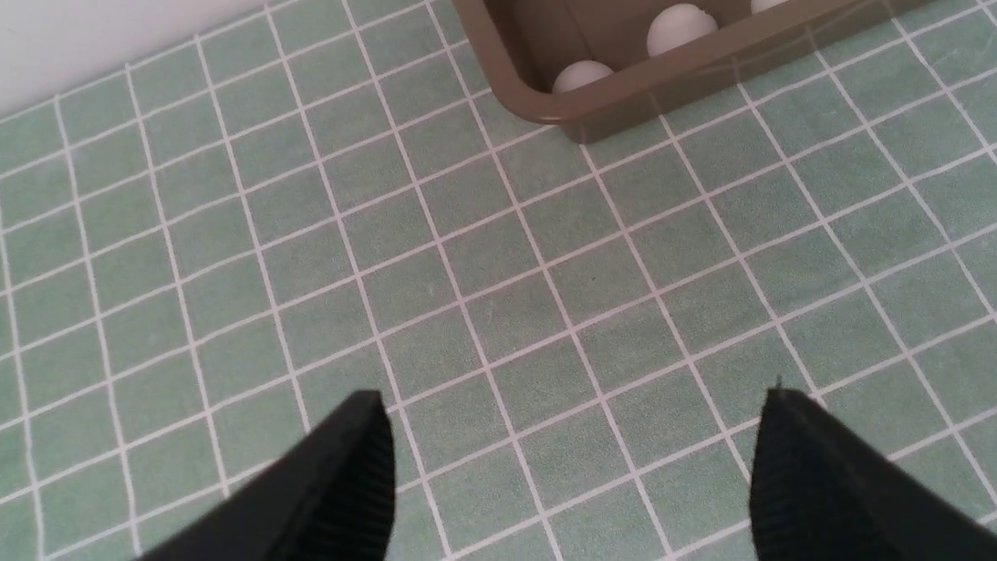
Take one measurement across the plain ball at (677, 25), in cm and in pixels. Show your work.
Actual size ≈ 3.5 cm
Endpoints: (647, 38), (707, 13)
Size in the image = √((707 − 647)² + (38 − 13)²) = 65 px
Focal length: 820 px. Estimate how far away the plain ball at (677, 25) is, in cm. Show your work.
Depth = focal length × actual size ÷ size in the image = 820 × 3.5 ÷ 65 = 44.2 cm
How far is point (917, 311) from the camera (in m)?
0.41
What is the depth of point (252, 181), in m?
0.48
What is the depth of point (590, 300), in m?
0.43
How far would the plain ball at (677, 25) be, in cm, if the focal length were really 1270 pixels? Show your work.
Depth = focal length × actual size ÷ size in the image = 1270 × 3.5 ÷ 65 = 68.4 cm
